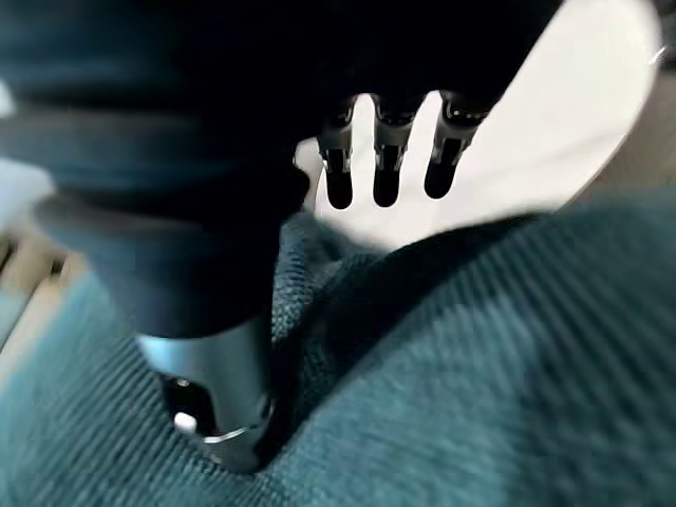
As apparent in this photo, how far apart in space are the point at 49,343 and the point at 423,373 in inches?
4.41

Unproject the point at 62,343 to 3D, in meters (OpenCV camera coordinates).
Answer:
(-0.079, 0.023, 0.101)

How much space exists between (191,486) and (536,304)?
0.089 meters

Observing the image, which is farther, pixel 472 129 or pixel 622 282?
pixel 472 129

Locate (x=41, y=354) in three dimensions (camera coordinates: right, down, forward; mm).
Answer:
(-86, 26, 102)

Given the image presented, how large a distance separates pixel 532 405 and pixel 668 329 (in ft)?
0.080

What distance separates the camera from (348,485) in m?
0.064

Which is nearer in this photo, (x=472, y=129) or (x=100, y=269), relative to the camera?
(x=100, y=269)

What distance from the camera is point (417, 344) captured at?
7.3cm

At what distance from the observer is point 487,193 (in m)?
0.413

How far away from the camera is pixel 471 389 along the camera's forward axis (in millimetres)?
63

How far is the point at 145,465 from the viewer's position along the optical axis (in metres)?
0.083

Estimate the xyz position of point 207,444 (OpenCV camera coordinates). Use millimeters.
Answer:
(-27, 42, 80)

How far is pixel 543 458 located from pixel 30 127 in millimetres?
92

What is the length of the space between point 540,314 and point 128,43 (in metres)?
0.080

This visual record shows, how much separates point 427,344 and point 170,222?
0.056 m

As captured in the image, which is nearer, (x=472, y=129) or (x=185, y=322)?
(x=185, y=322)

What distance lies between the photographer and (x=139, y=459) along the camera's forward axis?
0.083 metres

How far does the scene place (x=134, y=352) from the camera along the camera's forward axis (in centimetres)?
9.1

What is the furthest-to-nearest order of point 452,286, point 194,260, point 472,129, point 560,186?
point 560,186 > point 472,129 > point 452,286 > point 194,260

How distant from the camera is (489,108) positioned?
0.090m

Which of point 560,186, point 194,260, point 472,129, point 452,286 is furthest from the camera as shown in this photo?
point 560,186

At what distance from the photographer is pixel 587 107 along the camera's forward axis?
37.5 centimetres
